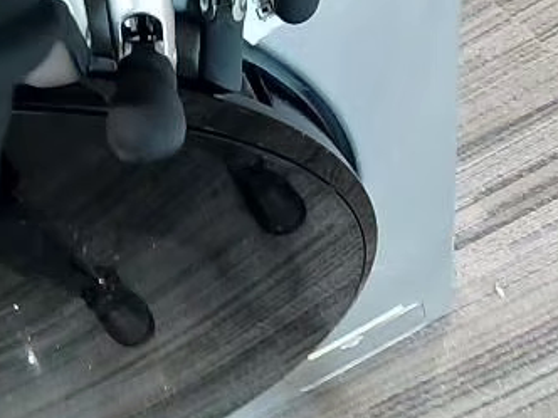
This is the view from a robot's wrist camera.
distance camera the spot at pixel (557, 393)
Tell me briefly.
About 547 millimeters from the camera.

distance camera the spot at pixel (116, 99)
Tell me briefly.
About 109 millimeters from the camera.

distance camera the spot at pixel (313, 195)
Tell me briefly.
About 228 millimeters from the camera.

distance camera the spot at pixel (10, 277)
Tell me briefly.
About 200 millimeters from the camera.

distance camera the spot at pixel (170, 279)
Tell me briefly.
About 250 millimeters from the camera.

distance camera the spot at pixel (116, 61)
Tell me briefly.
About 133 millimeters from the camera.

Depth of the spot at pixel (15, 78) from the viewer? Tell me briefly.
That's 57 millimeters.

